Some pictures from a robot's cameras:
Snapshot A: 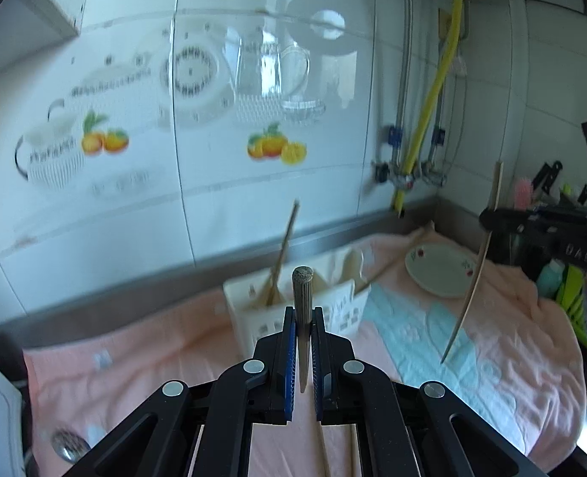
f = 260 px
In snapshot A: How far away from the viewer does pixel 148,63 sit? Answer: 22.4 centimetres
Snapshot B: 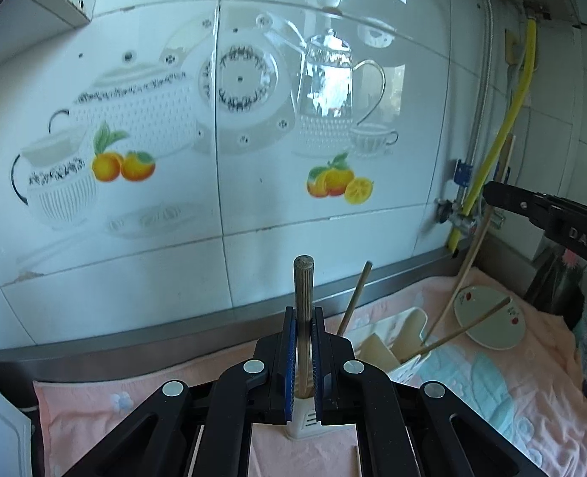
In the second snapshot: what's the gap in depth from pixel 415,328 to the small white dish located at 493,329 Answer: 10.1 centimetres
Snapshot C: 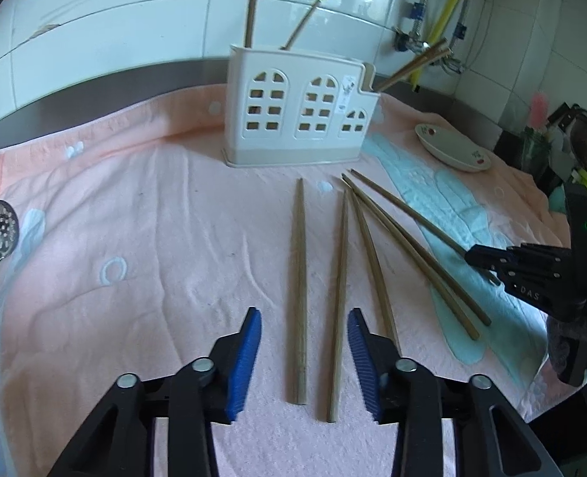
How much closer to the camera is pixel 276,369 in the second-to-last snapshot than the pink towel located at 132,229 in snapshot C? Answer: 12.9 centimetres
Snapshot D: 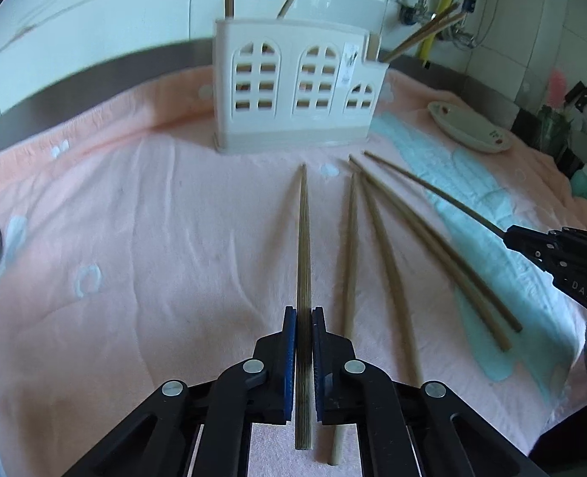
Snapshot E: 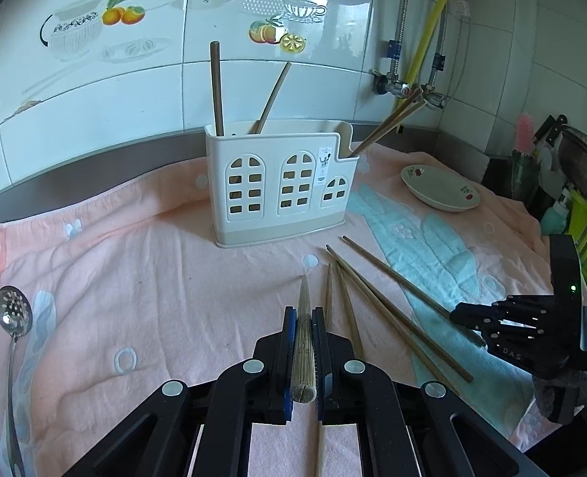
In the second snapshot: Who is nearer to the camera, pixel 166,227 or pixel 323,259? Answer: Pixel 166,227
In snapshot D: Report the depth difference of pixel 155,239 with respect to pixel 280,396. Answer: 11.4 centimetres
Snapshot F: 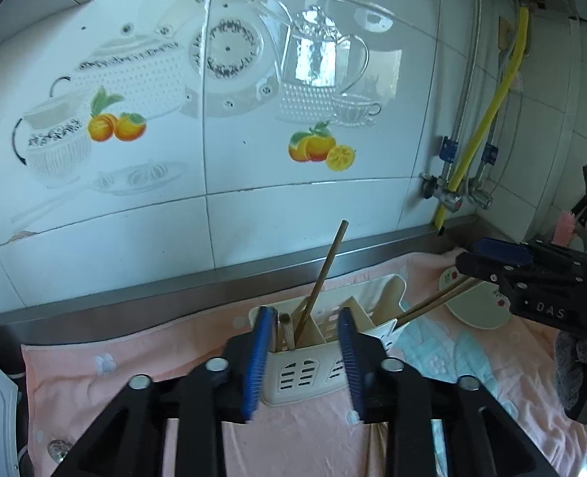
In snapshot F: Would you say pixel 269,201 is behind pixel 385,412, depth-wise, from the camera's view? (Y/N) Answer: Y
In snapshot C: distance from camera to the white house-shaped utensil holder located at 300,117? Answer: 27.9 centimetres
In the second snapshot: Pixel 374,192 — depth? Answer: 34.1 centimetres
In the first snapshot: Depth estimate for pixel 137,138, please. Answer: 26.4 centimetres
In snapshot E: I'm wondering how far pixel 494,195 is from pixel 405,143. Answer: 24.8 centimetres
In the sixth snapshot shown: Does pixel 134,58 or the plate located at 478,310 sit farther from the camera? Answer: The plate located at 478,310
